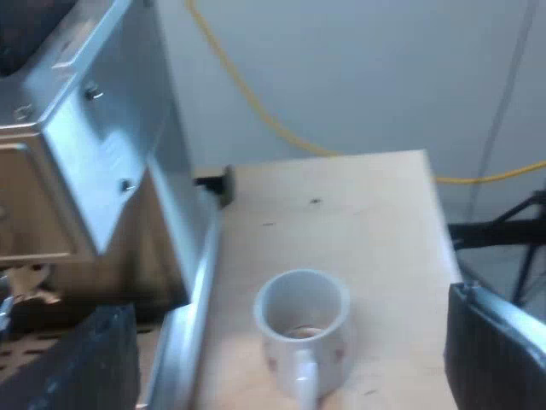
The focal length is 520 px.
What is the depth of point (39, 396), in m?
0.071
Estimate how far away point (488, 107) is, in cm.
127.5
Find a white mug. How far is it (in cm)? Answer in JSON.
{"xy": [302, 318], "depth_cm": 51.8}
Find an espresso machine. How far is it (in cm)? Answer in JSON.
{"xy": [108, 222], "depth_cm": 35.6}
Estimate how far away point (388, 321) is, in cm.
55.0
